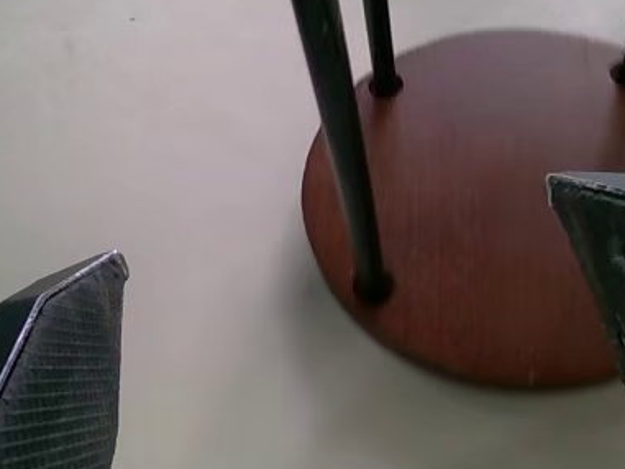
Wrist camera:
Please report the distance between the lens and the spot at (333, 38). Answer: 85 millimetres
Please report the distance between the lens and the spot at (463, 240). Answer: 150 millimetres
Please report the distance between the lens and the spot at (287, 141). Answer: 185 millimetres
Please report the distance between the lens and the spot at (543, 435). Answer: 134 millimetres
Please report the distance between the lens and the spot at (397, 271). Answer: 154 millimetres
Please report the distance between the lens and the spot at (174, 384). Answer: 146 millimetres
